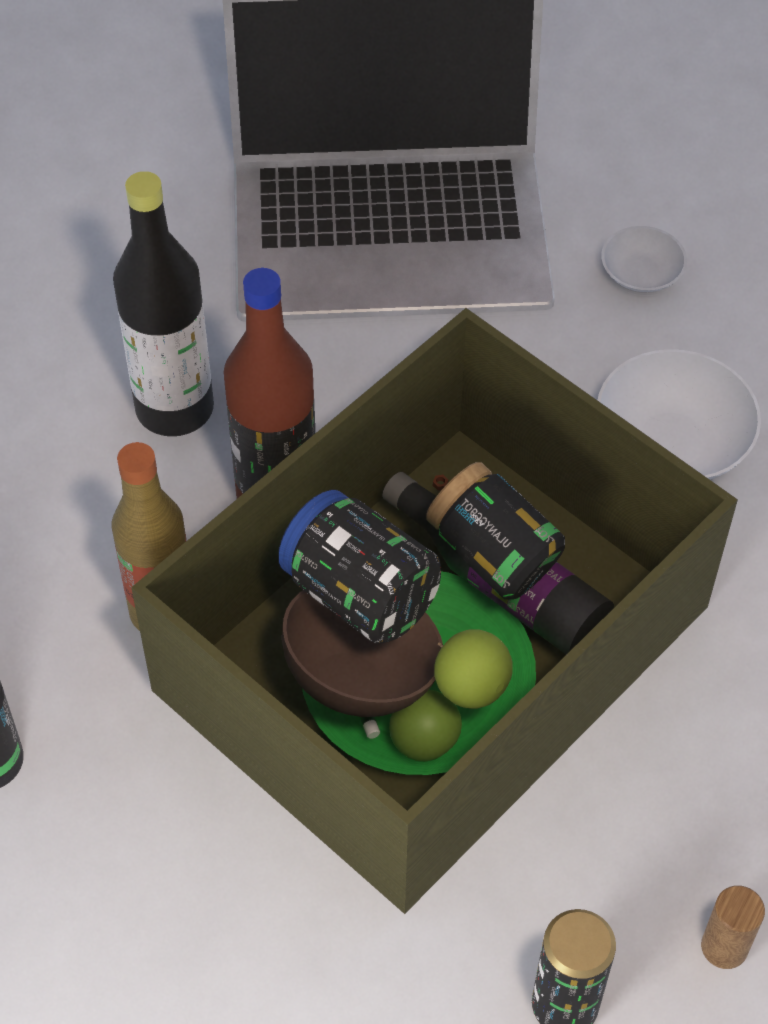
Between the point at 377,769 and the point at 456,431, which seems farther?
the point at 456,431

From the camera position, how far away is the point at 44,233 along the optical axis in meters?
1.956

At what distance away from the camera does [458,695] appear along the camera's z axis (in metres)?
1.512

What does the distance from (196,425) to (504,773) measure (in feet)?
1.622

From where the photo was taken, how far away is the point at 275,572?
1686 millimetres

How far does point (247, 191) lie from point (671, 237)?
1.438ft

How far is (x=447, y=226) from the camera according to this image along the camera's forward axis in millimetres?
1948

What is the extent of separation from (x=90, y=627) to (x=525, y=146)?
709 millimetres

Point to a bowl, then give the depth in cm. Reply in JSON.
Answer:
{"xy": [687, 407], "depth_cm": 182.8}

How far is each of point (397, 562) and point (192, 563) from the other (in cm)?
17.7

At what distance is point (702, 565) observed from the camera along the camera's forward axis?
1.606 m

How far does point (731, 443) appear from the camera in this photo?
70.54 inches

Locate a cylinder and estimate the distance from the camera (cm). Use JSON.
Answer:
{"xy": [732, 927], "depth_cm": 145.2}

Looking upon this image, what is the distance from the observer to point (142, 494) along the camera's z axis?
153.0 cm

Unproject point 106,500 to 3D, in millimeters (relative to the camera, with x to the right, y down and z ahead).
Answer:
(-258, -11, 1769)

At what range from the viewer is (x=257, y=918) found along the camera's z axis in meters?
1.539

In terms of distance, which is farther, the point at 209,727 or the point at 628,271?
the point at 628,271

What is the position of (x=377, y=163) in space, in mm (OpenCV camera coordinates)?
(-7, -366, 1998)

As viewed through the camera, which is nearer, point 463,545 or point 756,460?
point 463,545
